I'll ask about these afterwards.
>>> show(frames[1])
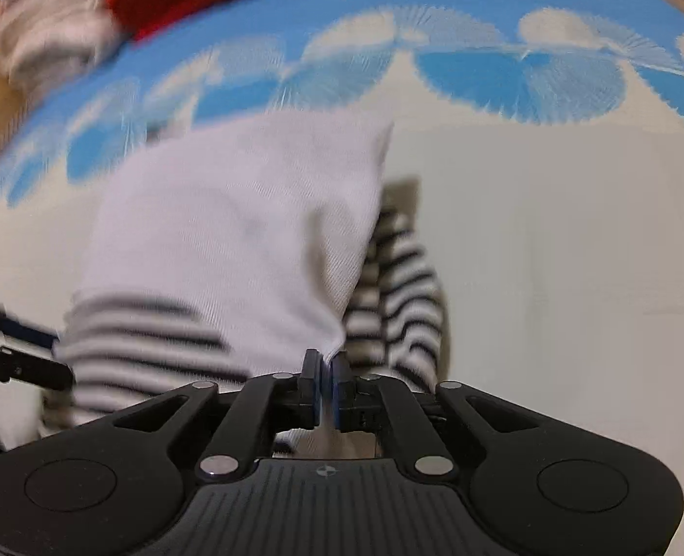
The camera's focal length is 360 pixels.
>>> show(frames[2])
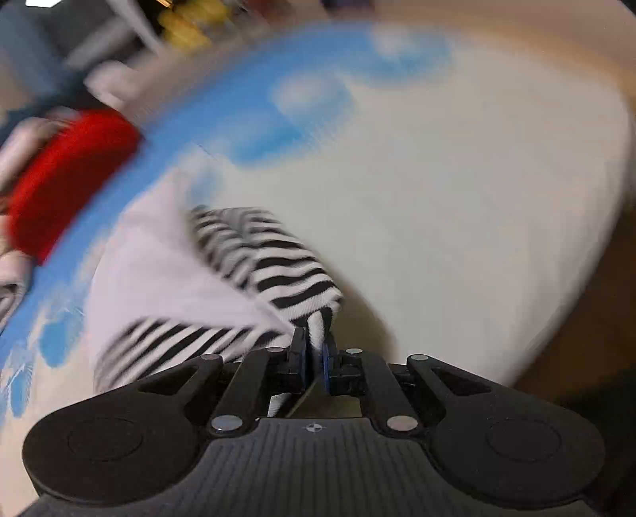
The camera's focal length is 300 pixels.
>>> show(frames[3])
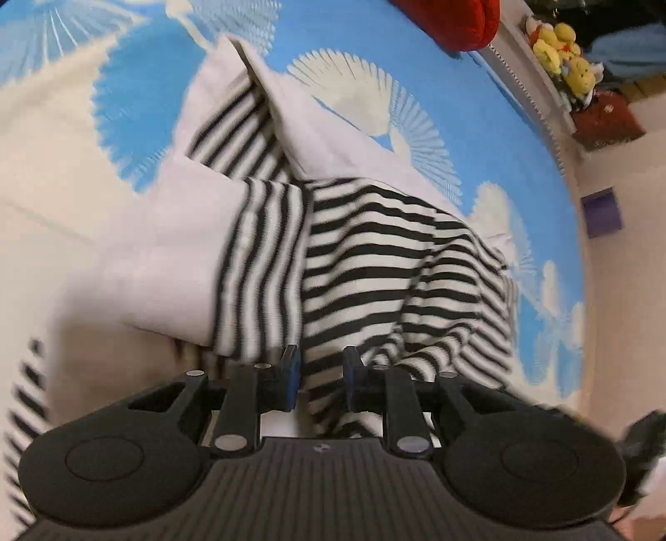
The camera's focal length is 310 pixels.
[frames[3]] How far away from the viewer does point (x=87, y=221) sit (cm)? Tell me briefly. That's 14.8 centimeters.
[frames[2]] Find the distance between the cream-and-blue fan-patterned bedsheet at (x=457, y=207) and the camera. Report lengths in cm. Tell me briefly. I'd estimate 30.1 centimeters.
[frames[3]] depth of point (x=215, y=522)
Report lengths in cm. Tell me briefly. 3.7 centimeters.
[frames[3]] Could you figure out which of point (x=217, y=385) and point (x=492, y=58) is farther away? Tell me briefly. That's point (x=492, y=58).
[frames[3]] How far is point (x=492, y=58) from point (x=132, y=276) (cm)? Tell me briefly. The distance is about 115.6 centimeters.
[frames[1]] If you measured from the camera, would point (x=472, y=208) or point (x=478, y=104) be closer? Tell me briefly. Point (x=472, y=208) is closer.
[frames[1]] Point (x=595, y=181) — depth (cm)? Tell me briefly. 23.9 centimeters from the camera.
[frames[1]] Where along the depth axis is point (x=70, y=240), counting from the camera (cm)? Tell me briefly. The camera is 37.3 centimeters from point (x=70, y=240).
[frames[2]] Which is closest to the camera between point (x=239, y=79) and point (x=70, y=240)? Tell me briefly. Closer: point (x=70, y=240)
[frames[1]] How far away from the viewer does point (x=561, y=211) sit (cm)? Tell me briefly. The depth is 23.5 centimeters.
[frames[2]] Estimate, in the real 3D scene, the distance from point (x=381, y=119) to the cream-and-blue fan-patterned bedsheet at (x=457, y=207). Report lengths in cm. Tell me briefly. They're about 23.7 centimeters apart.
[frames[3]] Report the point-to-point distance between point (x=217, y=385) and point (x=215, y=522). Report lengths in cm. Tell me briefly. Just about 5.5 centimeters.
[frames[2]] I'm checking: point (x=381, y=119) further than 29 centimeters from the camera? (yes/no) Yes.
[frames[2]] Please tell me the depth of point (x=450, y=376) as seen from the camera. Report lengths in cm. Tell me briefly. Point (x=450, y=376) sits about 7.7 centimeters away.
